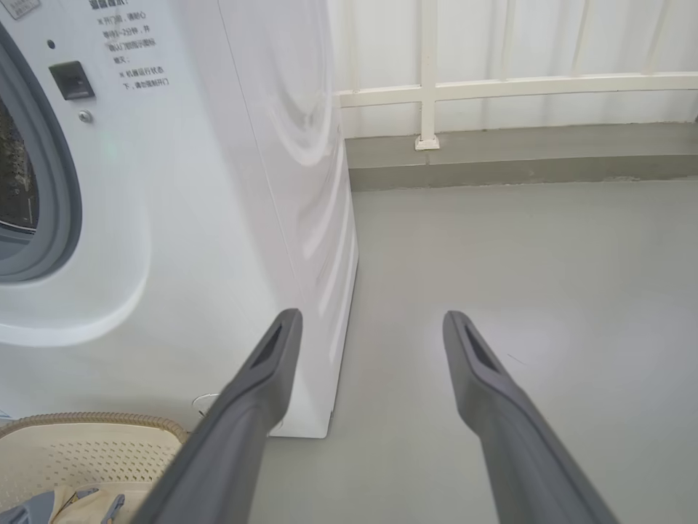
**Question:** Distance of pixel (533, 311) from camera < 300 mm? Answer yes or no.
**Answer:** No

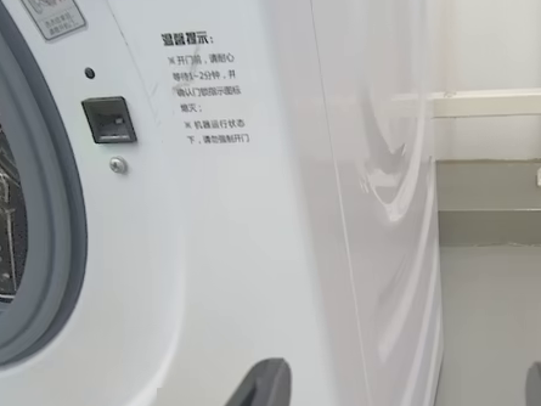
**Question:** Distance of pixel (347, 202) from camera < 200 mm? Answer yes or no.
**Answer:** No

